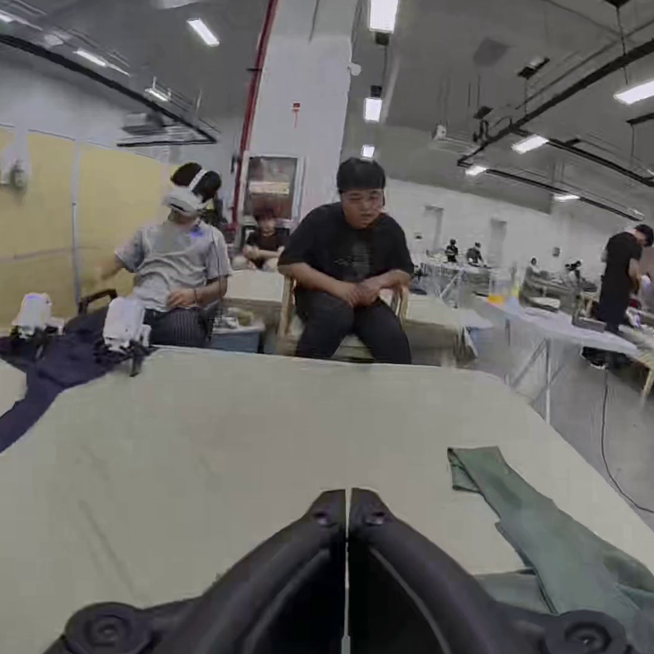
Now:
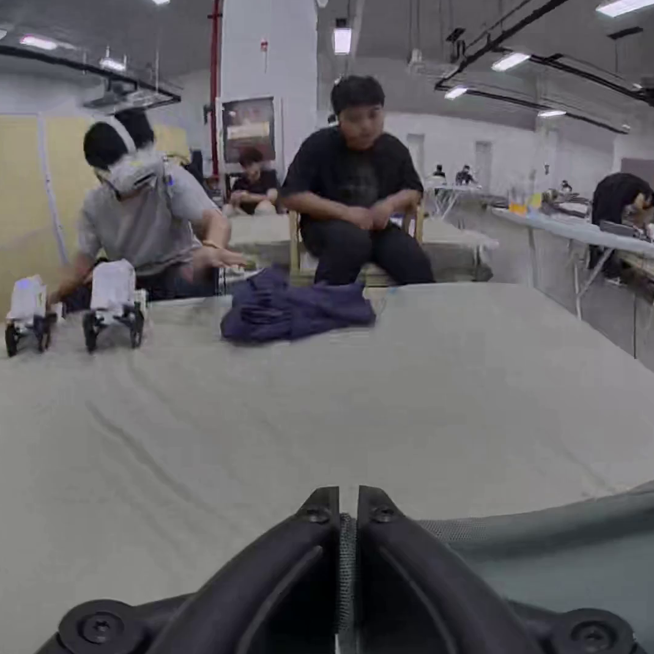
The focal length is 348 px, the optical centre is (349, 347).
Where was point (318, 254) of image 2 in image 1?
[305, 320]
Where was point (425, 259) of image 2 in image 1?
[403, 337]
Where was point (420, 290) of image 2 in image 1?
[386, 368]
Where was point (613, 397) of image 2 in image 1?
[542, 492]
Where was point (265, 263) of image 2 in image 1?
[258, 321]
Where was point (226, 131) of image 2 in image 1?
[249, 184]
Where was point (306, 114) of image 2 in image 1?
[326, 178]
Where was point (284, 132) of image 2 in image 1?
[302, 194]
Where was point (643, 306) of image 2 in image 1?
[632, 395]
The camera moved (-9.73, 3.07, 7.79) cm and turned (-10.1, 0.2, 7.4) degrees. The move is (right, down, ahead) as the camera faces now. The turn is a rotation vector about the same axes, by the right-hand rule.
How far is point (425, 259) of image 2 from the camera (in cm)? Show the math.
Match in image 1: (403, 337)
Lens distortion: small
With the camera's turn undone = (403, 337) rotated by (10.1, -0.2, -7.4) degrees = (397, 268)
Parallax in x = 397 - 425 = -28 px
Pixels from centre = 397 - 349 = 48 px
Depth = (focal length * move right - pixels from centre * move ahead) / parallax = (348 * (-9.73) - 48 * 7.79) / (-28) = (-3386.04 - 373.92) / (-28) = -3759.96 / (-28) = 134.3 cm
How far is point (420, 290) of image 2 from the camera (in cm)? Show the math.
Match in image 1: (386, 368)
Lens distortion: small
With the camera's turn undone = (386, 368) rotated by (10.1, -0.2, -7.4) degrees = (383, 302)
Parallax in x = 383 - 420 = -37 px
Pixels from centre = 383 - 349 = 34 px
Depth = (focal length * move right - pixels from centre * move ahead) / parallax = (348 * (-9.73) - 34 * 7.79) / (-37) = (-3386.04 - 264.86) / (-37) = -3650.9 / (-37) = 98.7 cm
